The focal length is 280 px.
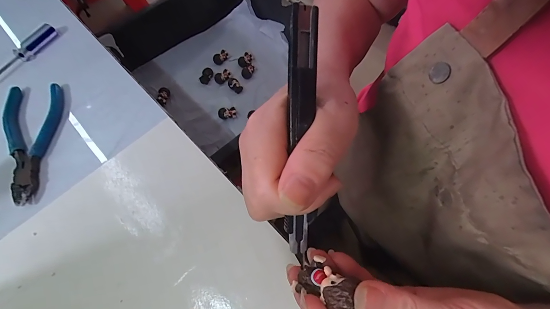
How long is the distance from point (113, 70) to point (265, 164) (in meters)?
0.26

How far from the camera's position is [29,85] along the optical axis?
0.30 meters

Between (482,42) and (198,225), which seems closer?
(482,42)

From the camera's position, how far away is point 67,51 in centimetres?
32.6

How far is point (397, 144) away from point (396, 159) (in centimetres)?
1.2

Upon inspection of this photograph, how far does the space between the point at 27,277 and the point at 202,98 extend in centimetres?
49.0

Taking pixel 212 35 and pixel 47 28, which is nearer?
pixel 47 28

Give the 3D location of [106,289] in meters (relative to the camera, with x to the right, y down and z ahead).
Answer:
(-0.128, 0.103, 0.215)

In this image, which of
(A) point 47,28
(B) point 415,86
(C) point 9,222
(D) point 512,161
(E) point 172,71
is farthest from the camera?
(E) point 172,71

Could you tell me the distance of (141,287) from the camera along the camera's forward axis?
21.6cm

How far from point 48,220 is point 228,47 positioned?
1.848 ft

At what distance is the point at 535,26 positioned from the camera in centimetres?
14.0

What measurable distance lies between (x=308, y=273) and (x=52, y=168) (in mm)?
254

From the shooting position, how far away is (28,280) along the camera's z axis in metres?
0.22

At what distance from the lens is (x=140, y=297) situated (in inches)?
8.41

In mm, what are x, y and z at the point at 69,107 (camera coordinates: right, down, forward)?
(-213, -49, 293)

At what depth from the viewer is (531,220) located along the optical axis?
14.1 cm

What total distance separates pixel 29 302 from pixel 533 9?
14.64 inches

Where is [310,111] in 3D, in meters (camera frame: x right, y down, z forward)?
(0.019, -0.023, 0.152)

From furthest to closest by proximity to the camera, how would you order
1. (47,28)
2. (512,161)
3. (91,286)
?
(47,28), (91,286), (512,161)

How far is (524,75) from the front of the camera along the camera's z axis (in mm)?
147

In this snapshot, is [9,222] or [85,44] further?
[85,44]

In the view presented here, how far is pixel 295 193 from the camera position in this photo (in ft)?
0.42
